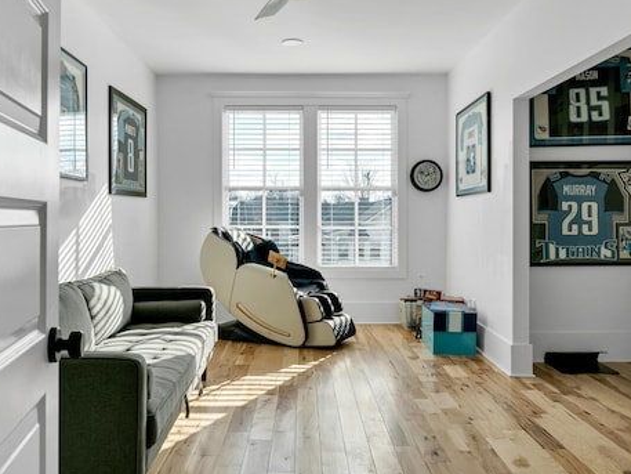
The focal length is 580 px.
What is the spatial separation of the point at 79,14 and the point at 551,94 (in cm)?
366

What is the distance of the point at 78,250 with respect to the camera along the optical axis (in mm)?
3967

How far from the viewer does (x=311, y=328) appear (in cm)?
513

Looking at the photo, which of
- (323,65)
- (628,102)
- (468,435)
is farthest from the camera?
(323,65)

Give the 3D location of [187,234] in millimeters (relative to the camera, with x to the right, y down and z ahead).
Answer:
(-1388, -31, 6236)

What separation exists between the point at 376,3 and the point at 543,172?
1.93 metres

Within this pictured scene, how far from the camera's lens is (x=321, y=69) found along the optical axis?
236 inches

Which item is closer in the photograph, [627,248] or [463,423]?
[463,423]

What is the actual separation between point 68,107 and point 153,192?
2404mm

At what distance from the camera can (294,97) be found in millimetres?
6215

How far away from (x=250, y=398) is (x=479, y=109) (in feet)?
10.3

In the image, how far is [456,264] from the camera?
19.6 ft

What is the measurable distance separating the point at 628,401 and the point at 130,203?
166 inches

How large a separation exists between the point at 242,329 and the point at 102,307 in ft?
7.19

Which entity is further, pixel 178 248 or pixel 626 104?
pixel 178 248

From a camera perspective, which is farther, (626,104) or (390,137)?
(390,137)

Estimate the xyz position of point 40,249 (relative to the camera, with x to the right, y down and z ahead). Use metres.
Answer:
(-0.53, 0.02, 1.11)

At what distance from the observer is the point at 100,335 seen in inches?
131

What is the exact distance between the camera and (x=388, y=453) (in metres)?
2.89

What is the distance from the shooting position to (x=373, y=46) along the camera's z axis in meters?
5.16

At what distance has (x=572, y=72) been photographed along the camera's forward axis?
3.51 meters

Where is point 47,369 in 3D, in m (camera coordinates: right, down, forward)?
(-0.53, 0.26, 1.16)

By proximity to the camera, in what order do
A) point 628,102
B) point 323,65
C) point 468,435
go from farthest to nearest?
point 323,65
point 628,102
point 468,435
